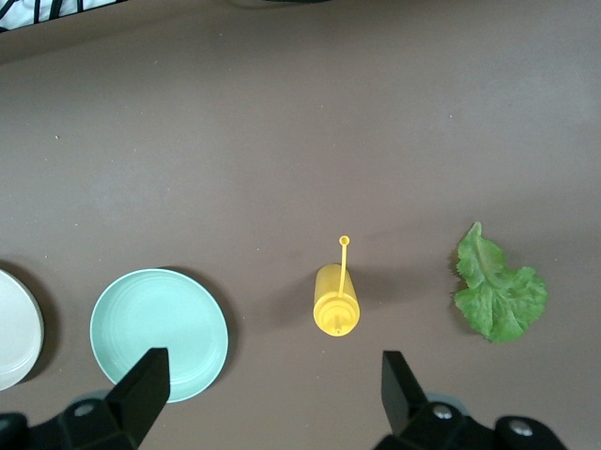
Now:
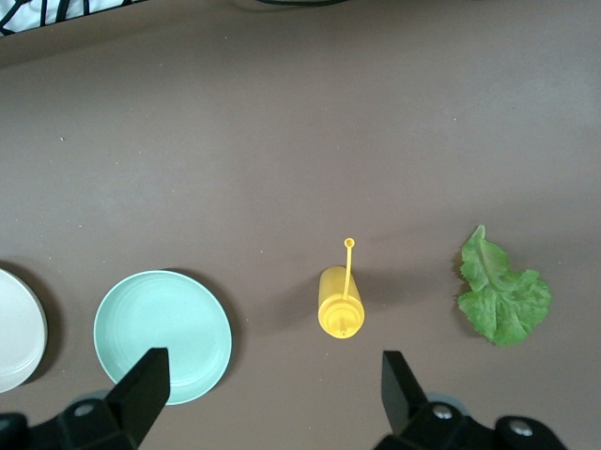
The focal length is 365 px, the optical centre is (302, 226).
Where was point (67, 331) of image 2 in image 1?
[63, 330]
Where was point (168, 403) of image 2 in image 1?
[167, 402]
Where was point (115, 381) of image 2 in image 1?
[113, 380]
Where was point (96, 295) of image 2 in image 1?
[92, 294]
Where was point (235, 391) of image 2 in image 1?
[232, 389]
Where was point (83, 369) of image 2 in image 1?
[80, 368]
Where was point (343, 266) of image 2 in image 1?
[338, 264]
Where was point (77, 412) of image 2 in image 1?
on the gripper
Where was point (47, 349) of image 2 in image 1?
[43, 347]
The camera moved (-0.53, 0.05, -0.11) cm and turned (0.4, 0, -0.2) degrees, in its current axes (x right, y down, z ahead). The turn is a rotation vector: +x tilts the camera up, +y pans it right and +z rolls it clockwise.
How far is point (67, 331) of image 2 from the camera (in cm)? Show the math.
In image 1: (63, 330)
Lens distortion: small
With the camera's turn undone = (63, 330) rotated by (-0.4, 0, 0.2) degrees = (62, 332)
Parallax in x = 62 - 67 = -5 px, too small to triangulate
Depth ~ 54.4 cm
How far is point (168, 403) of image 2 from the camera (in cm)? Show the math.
In image 1: (167, 402)
Lens distortion: small
With the camera's turn undone = (167, 402) rotated by (-0.4, 0, 0.2) degrees = (166, 405)
Parallax in x = 166 - 168 = -2 px, too small to triangulate
Depth ~ 52.1 cm
